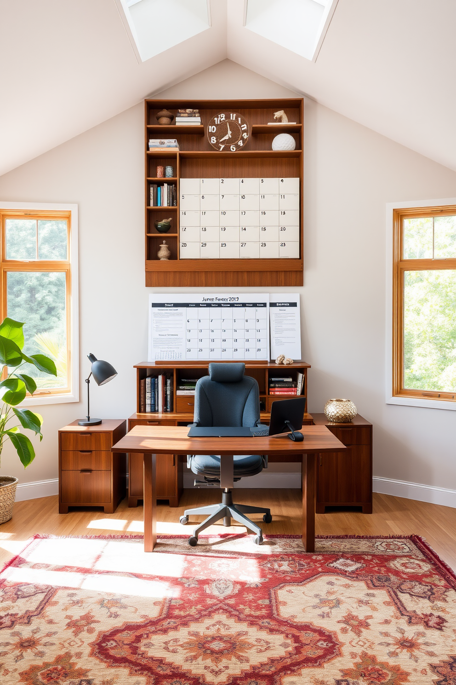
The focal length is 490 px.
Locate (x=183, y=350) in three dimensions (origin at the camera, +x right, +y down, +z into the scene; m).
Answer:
(-0.40, 0.07, 4.36)

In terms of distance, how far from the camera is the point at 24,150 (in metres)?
4.02

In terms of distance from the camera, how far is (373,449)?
4328 millimetres

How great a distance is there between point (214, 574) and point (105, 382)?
4.89ft

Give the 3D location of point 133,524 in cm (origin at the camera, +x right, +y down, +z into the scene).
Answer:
(-70, 134, 364)

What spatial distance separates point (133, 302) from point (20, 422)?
139cm

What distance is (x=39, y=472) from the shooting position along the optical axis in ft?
13.9

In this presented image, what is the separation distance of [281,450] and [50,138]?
3.17 meters

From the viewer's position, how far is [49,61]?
312 cm

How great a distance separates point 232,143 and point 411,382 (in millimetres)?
2592

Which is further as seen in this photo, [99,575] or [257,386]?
[257,386]

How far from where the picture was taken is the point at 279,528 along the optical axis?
3.53 metres

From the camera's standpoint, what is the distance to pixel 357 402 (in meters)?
4.36

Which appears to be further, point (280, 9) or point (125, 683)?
point (280, 9)

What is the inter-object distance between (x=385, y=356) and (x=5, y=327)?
10.1 ft

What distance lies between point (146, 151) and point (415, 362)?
9.70 ft

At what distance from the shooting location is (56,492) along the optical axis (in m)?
4.30

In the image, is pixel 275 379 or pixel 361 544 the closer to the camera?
pixel 361 544

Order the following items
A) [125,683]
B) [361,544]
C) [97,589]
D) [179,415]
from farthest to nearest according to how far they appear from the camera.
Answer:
[179,415]
[361,544]
[97,589]
[125,683]

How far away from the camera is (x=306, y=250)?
4387 mm

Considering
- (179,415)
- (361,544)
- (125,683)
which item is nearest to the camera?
(125,683)

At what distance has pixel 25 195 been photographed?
4.26 m

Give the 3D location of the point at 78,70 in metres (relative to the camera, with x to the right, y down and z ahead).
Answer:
(-1.02, -1.85, 3.38)
